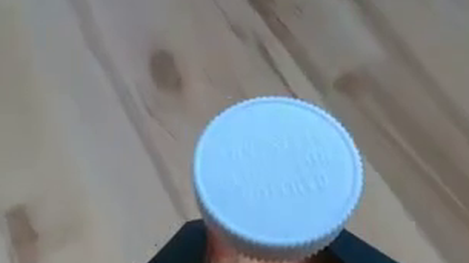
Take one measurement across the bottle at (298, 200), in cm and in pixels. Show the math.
Actual span ≈ 2.3 cm
Edges: (203, 216), (360, 190)
Apparent span = √((360 - 203)² + (216 - 190)²) = 159 px
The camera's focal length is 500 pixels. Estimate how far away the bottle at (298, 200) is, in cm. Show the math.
Depth = focal length · actual span / apparent span = 500 · 2.3 / 159 = 7.2 cm
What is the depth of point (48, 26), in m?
0.321
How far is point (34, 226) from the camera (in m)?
0.255
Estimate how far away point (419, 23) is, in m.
0.274
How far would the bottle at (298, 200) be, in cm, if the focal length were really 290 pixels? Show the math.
Depth = focal length · actual span / apparent span = 290 · 2.3 / 159 = 4.2 cm
